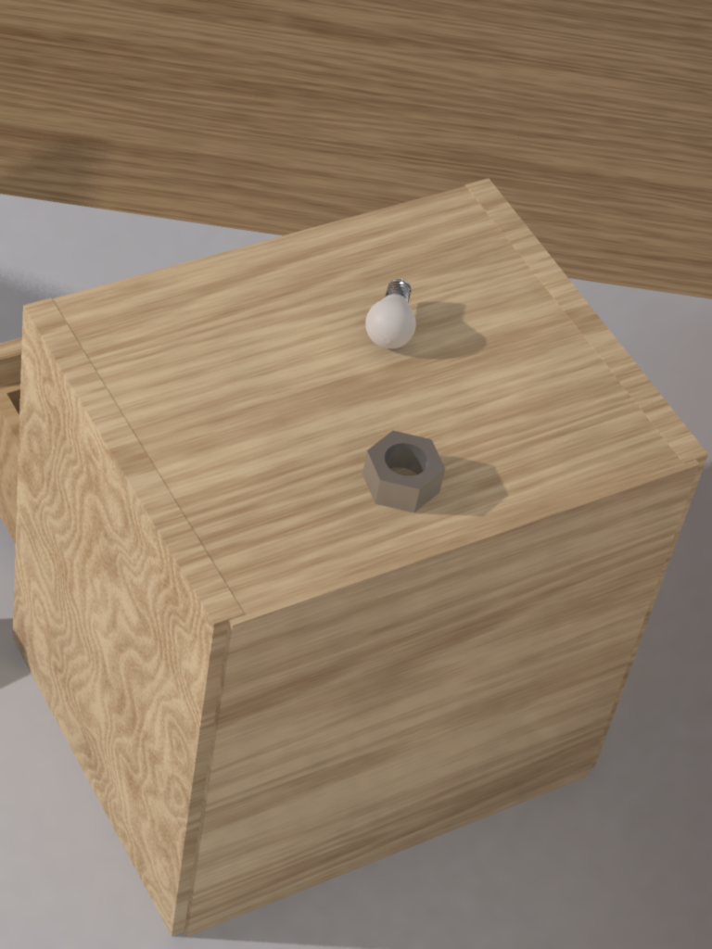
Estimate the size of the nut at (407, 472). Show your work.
True size ≈ 3.7 cm
Endpoints: (364, 462), (441, 480)
Size in pixels = √((441 - 364)² + (480 - 462)²) = 79 px
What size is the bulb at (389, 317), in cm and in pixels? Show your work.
True size ≈ 2.8 cm
Endpoints: (386, 293), (393, 347)
Size in pixels = √((393 - 386)² + (347 - 293)²) = 54 px
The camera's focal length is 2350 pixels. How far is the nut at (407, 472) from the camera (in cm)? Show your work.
Depth = focal length × true size / size in pixels = 2350 × 3.7 / 79 = 110.1 cm
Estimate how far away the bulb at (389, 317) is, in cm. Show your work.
Depth = focal length × true size / size in pixels = 2350 × 2.8 / 54 = 121.9 cm
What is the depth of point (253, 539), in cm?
105.8
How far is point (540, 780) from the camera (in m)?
1.297
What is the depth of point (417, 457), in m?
1.090
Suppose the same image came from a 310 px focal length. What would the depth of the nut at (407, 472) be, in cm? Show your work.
Depth = focal length × true size / size in pixels = 310 × 3.7 / 79 = 14.5 cm
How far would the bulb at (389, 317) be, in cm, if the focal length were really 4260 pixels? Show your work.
Depth = focal length × true size / size in pixels = 4260 × 2.8 / 54 = 220.9 cm
